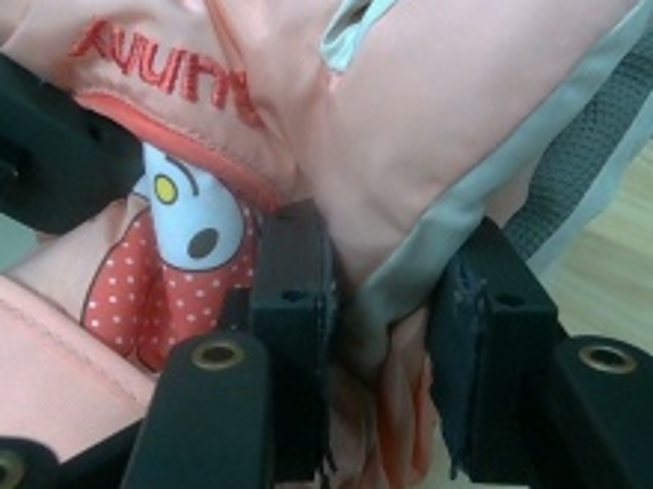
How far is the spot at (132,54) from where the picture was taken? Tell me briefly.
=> It's 9.0 cm away.
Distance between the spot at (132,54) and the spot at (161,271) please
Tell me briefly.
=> About 3.1 cm.
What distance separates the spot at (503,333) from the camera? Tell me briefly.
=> About 7.5 cm from the camera.
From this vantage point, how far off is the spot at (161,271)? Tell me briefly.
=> About 9.5 cm.
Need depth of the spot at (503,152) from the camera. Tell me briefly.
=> 8.0 cm, roughly.
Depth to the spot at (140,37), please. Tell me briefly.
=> Roughly 9.1 cm.
